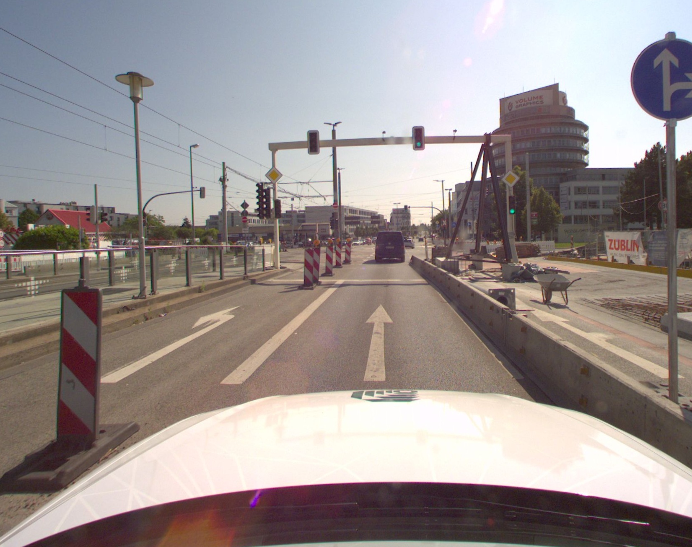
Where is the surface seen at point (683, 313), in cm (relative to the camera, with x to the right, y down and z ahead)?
(559, 66, 639)

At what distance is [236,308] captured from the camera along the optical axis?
9.30 meters

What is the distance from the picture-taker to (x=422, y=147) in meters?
17.3

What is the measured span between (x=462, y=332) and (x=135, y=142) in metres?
7.29

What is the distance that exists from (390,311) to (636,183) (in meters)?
65.9

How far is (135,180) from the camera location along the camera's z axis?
845 cm

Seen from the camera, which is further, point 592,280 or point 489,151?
point 489,151

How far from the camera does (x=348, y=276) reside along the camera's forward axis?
635 inches

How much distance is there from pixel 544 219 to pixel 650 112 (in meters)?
57.3

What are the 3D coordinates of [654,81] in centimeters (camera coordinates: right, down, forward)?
(226, -138, 269)

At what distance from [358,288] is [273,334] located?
19.9ft

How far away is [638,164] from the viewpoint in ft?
187

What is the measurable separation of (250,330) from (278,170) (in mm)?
12823

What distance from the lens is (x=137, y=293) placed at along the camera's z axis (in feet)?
31.6

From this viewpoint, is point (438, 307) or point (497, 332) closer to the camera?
point (497, 332)

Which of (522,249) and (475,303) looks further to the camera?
(522,249)

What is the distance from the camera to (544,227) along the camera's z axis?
2152 inches

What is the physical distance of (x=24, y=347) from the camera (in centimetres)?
561

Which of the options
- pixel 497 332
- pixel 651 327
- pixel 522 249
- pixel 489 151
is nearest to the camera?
pixel 497 332

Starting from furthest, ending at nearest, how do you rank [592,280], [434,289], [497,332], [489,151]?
1. [489,151]
2. [592,280]
3. [434,289]
4. [497,332]

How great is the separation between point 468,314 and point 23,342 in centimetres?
687

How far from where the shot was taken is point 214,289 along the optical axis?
37.6 ft

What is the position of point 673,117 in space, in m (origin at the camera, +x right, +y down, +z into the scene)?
(2.39, -1.12, 2.69)
